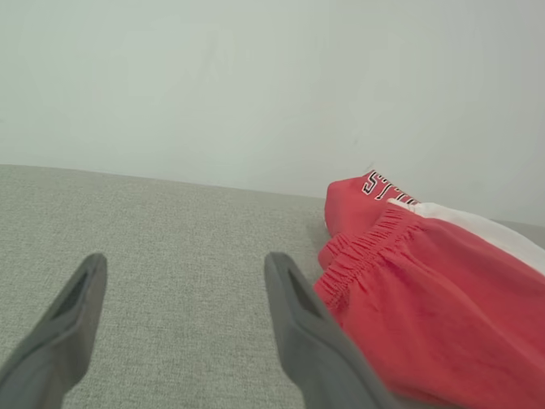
| the garment seen at (472,335) camera range | 22.3 centimetres |
| closer to camera (point (165,375) vs point (306,373)) | Point (306,373) |
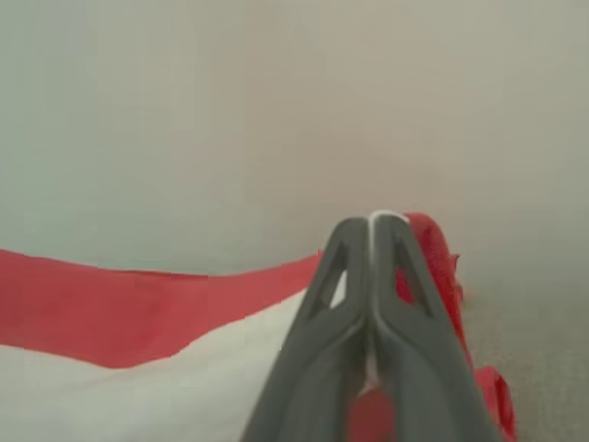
| point (520,22) camera range | 30.0 centimetres |
| closer to camera (point (365,172) vs point (490,28)) | Point (490,28) |
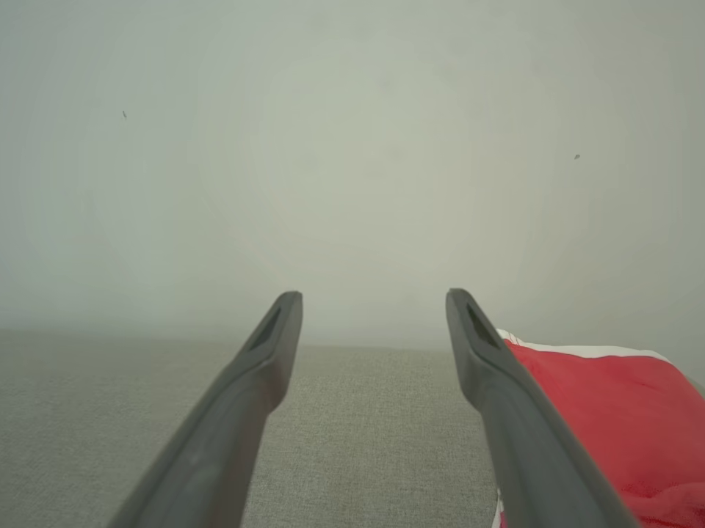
| point (418,450) camera range | 27.1 centimetres |
